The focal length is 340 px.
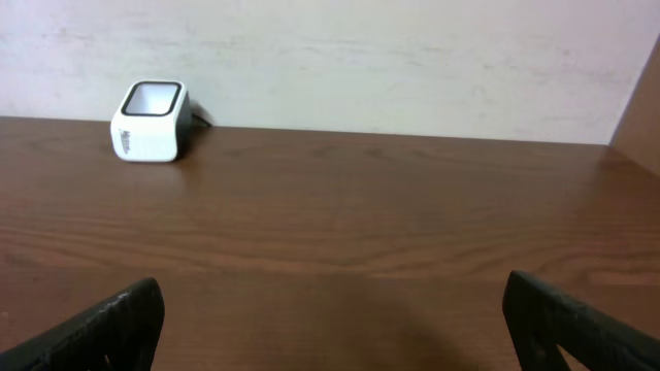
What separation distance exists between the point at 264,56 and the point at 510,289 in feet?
1.721

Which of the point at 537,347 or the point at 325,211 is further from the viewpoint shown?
the point at 325,211

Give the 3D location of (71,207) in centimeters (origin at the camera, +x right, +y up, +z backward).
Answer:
(-29.7, -2.7, -38.5)

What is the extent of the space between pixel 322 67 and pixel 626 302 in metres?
0.478

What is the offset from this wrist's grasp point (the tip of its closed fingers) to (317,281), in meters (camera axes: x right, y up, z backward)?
(-0.009, -0.056, -0.215)

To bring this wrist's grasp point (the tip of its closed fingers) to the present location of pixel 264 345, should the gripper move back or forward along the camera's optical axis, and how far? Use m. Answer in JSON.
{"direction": "forward", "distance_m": 0.158}

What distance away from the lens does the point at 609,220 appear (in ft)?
1.363

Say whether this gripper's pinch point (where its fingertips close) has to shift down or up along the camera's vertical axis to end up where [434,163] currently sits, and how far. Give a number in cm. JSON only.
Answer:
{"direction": "up", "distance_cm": 6.7}

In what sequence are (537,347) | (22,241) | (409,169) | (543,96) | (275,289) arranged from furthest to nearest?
(543,96) > (409,169) > (22,241) > (275,289) > (537,347)

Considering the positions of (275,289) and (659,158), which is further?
(659,158)

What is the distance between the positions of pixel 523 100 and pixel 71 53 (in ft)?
2.480

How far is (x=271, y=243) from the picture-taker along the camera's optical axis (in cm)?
35.1

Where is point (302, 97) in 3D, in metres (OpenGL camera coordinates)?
(-0.042, 0.148, -0.573)

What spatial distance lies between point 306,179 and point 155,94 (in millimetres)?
258

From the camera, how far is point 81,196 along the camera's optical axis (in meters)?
0.404

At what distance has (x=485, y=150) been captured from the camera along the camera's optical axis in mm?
572

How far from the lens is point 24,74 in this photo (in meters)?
0.548

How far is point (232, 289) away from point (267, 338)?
0.200 feet

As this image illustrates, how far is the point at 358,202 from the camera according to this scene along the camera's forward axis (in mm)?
422

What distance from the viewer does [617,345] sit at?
0.060 meters

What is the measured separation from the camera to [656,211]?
1.432 feet

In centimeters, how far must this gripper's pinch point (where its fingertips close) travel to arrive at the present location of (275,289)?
21.9

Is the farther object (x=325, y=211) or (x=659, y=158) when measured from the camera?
(x=659, y=158)

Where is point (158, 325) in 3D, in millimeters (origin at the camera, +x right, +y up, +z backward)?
(-46, -39, -91)

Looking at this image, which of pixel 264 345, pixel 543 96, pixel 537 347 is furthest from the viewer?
pixel 543 96

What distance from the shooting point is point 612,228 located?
1.316 ft

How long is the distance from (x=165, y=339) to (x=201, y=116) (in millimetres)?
423
